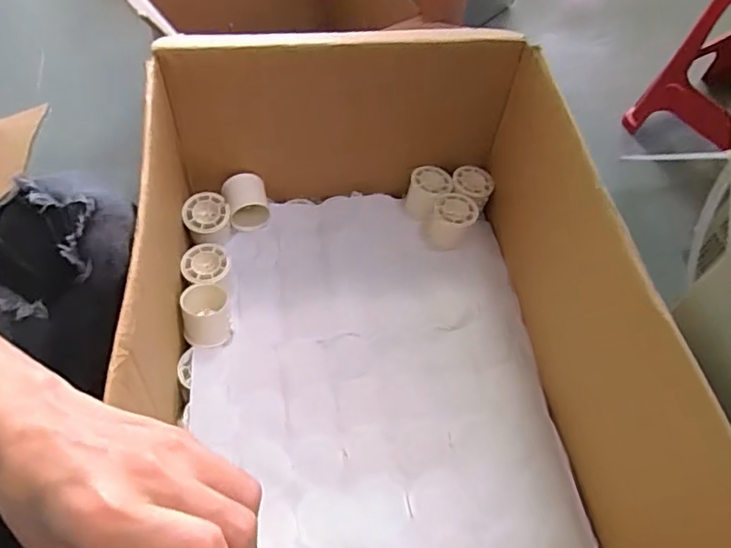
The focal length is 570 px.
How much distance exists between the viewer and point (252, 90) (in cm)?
63.7

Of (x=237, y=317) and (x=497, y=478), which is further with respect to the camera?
(x=237, y=317)

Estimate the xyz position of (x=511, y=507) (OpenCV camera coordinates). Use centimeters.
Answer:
(14.4, 23.0, 55.9)

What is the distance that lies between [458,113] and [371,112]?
109 millimetres

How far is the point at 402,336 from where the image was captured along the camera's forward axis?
2.159ft

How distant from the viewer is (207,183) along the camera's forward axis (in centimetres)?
72.1

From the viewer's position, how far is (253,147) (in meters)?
0.702

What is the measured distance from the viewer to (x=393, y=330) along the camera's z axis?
0.664m

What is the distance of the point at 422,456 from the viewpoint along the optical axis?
583 millimetres

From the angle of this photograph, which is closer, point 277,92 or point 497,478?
point 497,478

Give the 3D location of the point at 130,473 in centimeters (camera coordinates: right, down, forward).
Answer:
(-9.7, 8.3, 23.6)

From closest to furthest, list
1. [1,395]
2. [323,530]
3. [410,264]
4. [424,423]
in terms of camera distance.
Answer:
[1,395] < [323,530] < [424,423] < [410,264]

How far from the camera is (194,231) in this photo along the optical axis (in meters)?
0.674

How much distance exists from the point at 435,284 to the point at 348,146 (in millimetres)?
208

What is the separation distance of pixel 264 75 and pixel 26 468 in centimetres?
48.5

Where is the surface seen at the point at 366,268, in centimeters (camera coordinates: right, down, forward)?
(0.1, -0.7, 71.7)

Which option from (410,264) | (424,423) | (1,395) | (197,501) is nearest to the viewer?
(197,501)

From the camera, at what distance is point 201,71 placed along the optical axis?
60.2 cm

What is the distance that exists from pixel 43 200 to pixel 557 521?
0.534 meters

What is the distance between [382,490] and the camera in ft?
1.854

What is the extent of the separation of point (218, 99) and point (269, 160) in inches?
4.19

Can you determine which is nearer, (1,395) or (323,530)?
(1,395)

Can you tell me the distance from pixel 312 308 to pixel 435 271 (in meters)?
0.164
